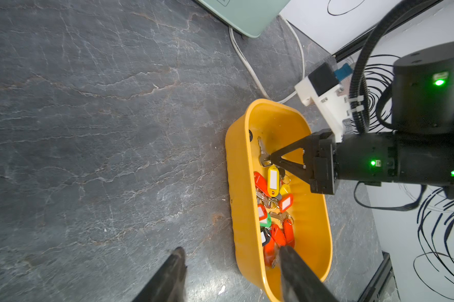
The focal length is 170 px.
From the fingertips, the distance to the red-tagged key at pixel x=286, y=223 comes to 9.4in.
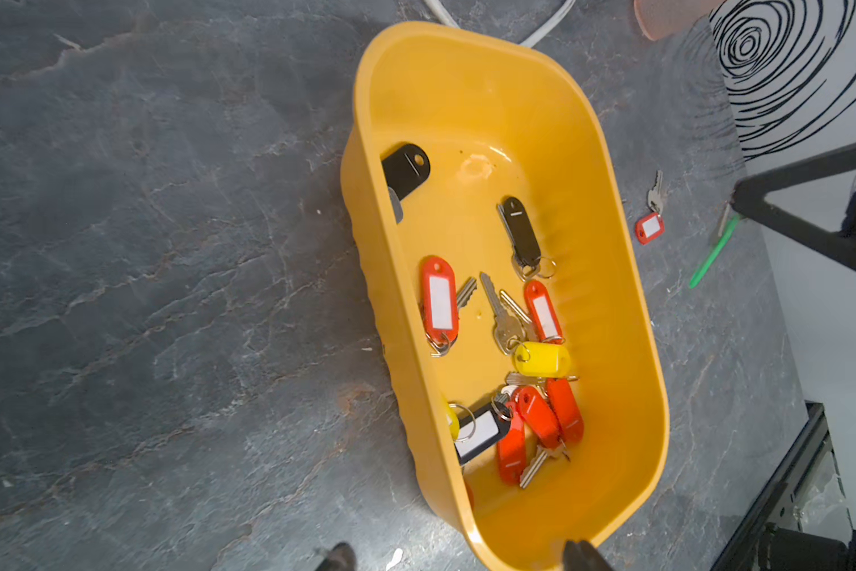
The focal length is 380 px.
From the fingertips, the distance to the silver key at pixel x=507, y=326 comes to 6.9in.
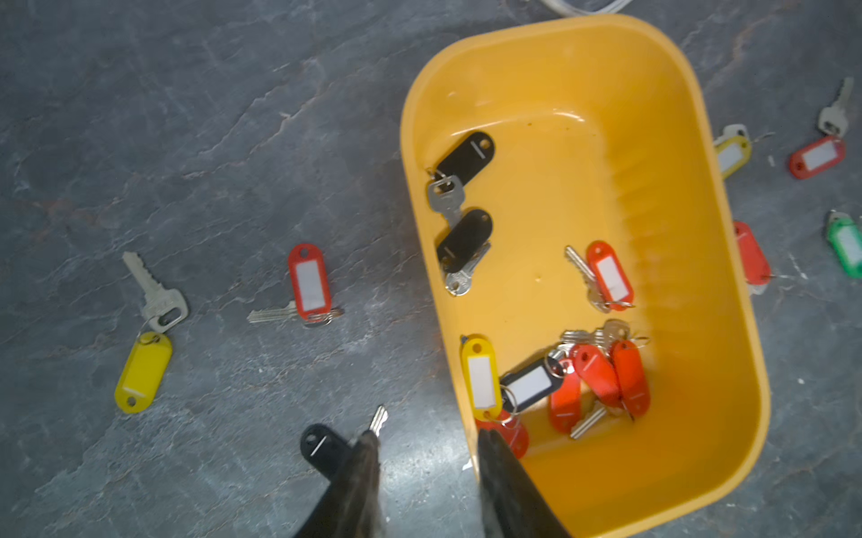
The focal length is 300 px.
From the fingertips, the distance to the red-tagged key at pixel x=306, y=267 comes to 5.6in.
